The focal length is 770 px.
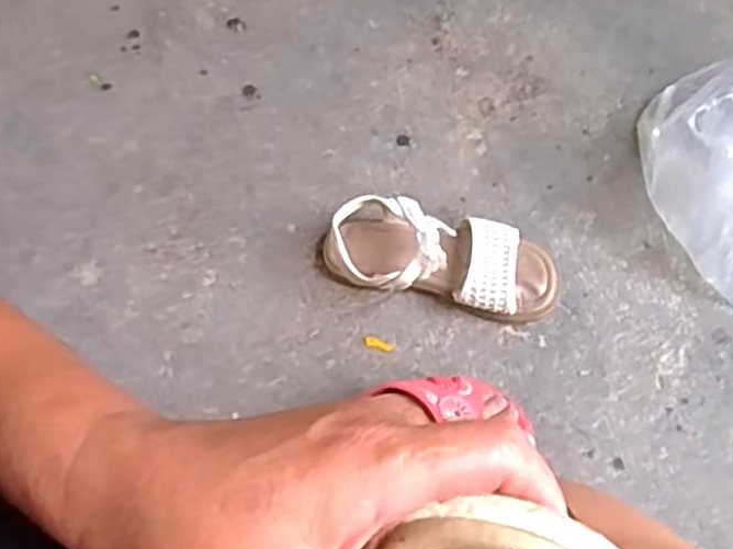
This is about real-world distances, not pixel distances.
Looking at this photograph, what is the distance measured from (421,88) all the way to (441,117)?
0.048m

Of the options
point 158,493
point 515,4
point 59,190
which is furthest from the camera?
point 515,4

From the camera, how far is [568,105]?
2.845 ft

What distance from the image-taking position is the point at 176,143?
34.53 inches

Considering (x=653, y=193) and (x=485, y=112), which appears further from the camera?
(x=485, y=112)

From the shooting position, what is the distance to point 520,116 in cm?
86.7

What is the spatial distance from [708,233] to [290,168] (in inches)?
17.71

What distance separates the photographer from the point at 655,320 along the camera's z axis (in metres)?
0.749

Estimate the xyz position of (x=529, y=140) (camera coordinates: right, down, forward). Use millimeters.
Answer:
(184, -151, 849)

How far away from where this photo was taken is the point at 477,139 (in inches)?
33.73

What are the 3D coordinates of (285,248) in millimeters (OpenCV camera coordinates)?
(-82, -28, 816)

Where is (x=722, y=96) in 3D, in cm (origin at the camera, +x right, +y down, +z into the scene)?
(34.6, -17.3, 70.8)

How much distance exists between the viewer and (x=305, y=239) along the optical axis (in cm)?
81.7

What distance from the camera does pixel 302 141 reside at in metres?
0.867

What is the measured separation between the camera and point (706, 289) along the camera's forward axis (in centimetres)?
75.7

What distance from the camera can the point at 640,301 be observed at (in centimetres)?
75.8

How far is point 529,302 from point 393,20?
0.418 m

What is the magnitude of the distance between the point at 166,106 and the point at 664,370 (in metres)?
0.612

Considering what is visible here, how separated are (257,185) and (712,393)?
1.680 ft

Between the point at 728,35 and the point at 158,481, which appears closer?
the point at 158,481

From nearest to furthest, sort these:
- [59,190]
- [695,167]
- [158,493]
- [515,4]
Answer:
[158,493] < [695,167] < [59,190] < [515,4]

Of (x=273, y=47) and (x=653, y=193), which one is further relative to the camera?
(x=273, y=47)

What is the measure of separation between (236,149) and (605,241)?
1.360 ft
